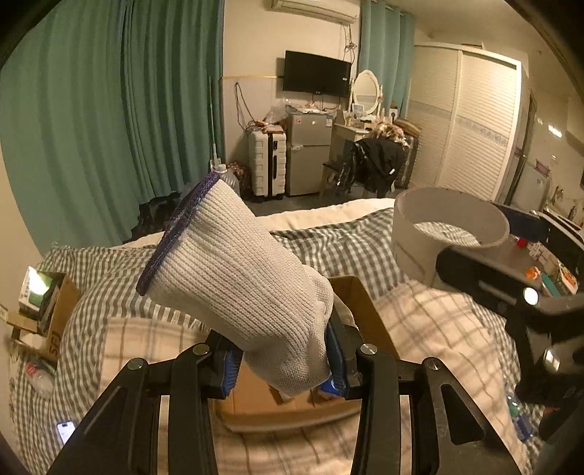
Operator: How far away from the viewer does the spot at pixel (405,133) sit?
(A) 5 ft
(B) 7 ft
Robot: B
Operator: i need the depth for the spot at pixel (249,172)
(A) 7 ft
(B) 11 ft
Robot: A
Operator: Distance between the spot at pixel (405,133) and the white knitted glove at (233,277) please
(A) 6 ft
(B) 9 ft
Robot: B
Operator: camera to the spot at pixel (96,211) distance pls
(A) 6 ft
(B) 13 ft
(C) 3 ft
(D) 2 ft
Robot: C
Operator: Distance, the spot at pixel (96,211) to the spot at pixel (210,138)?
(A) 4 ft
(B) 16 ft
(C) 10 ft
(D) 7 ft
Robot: A
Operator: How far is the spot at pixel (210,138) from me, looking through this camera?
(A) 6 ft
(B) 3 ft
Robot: A
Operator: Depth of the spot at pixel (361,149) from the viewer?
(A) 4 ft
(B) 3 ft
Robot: A
